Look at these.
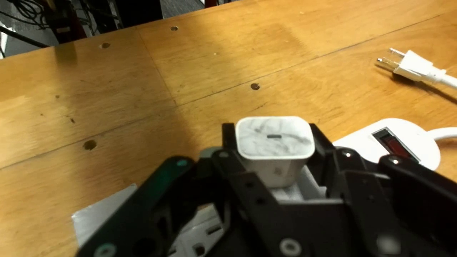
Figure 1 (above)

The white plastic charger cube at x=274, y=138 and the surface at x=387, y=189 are 0.059 metres apart.
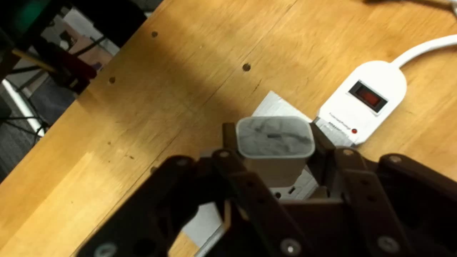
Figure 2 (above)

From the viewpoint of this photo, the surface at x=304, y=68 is 0.289 metres away.
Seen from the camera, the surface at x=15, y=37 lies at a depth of 0.306 metres.
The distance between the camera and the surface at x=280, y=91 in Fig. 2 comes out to 0.289 metres.
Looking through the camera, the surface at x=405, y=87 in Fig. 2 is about 0.232 metres away.
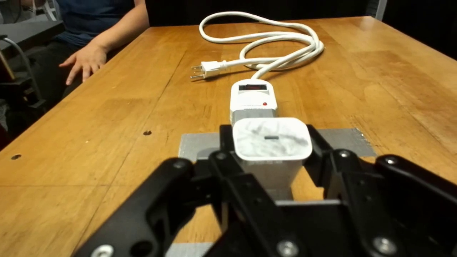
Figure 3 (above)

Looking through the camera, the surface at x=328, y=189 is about 0.135 metres away.
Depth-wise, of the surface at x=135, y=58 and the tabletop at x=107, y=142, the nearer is the tabletop at x=107, y=142.
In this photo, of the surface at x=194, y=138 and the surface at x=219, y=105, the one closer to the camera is the surface at x=194, y=138.
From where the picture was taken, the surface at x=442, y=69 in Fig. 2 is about 0.256 metres away.
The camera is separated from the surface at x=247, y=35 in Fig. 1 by 0.324 metres.
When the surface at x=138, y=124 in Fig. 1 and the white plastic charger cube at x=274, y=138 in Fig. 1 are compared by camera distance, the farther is the surface at x=138, y=124 in Fig. 1.
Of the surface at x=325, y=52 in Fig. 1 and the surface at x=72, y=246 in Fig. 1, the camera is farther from the surface at x=325, y=52 in Fig. 1.
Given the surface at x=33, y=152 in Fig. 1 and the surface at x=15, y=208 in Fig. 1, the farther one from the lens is the surface at x=33, y=152 in Fig. 1.
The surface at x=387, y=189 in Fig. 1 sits 0.119 metres from the camera.
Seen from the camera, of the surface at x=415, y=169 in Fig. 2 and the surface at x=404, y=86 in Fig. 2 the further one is the surface at x=404, y=86 in Fig. 2.
